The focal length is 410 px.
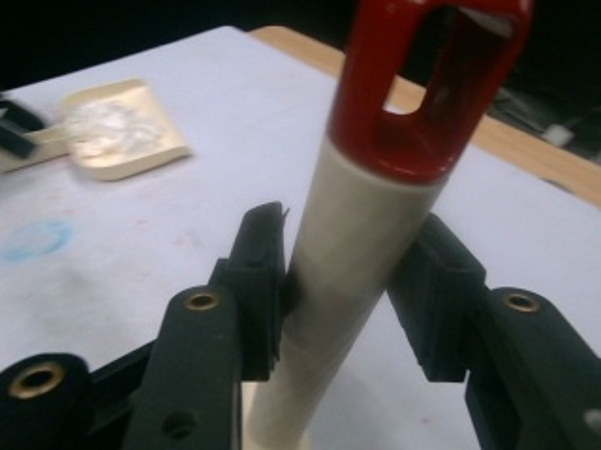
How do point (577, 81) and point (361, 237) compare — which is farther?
point (577, 81)

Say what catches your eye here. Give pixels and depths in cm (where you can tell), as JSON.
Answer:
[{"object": "red cap", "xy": [423, 85]}, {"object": "dustpan", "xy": [117, 132], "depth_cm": 41.9}, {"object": "brush", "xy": [348, 272], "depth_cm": 8.5}]

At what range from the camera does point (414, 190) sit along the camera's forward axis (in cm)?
7.1

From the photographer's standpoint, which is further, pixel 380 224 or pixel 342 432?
pixel 342 432

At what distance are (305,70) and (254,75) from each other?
0.070 meters

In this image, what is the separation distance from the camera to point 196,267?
1.042 feet

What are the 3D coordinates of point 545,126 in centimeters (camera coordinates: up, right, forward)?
(39.8, 98.8, 162.7)

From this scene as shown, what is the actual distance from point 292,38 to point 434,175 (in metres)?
0.672

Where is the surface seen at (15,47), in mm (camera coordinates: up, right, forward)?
(450, -720, 1031)

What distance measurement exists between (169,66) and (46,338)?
1.376 feet

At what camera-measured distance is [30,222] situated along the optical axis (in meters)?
0.354

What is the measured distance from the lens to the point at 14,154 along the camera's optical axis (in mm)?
379

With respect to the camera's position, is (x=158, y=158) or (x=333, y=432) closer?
(x=333, y=432)

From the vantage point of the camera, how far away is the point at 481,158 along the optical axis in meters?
0.414

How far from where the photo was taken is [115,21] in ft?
3.819

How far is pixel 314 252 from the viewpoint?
0.282 ft

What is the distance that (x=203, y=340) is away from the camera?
61 mm

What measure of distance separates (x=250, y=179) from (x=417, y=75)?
143.8cm
